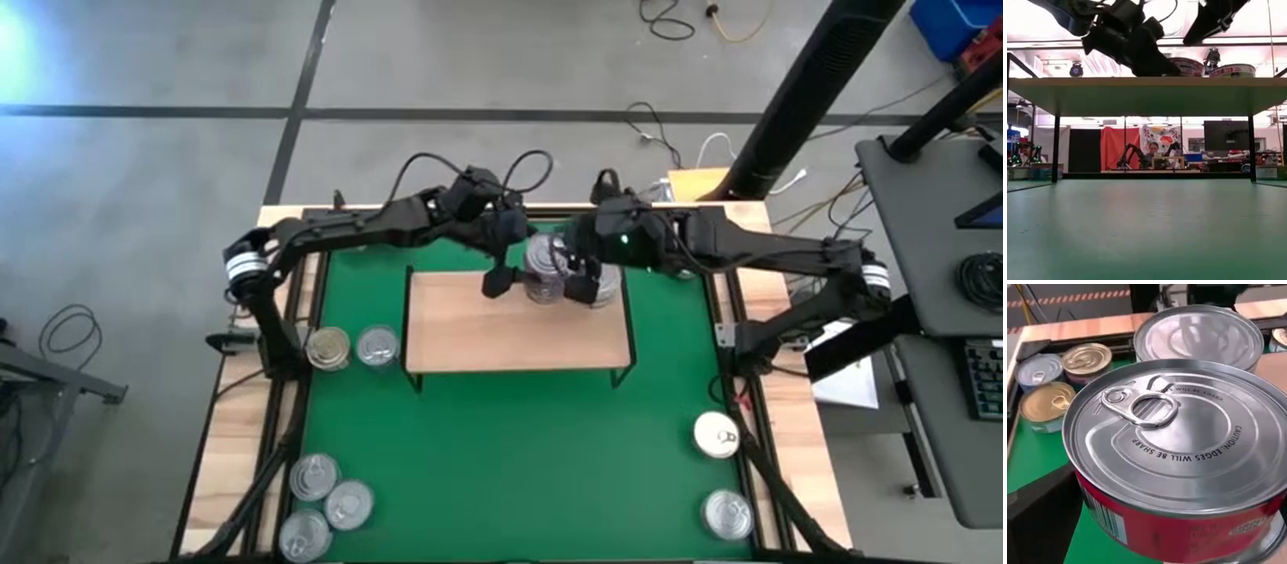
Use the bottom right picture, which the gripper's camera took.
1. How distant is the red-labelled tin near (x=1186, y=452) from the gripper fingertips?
29 mm, roughly.
